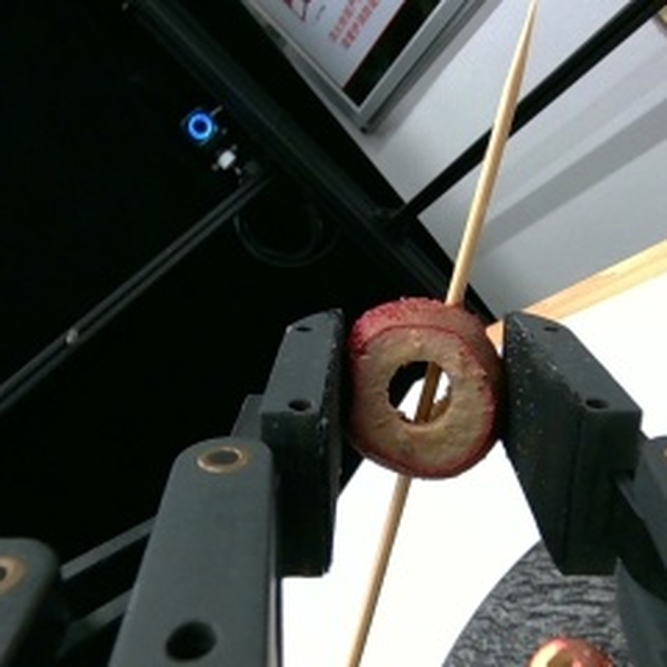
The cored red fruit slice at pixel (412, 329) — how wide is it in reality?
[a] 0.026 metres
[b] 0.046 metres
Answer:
[a]
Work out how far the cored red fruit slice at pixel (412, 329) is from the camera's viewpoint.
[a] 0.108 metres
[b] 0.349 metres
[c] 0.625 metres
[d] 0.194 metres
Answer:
[a]
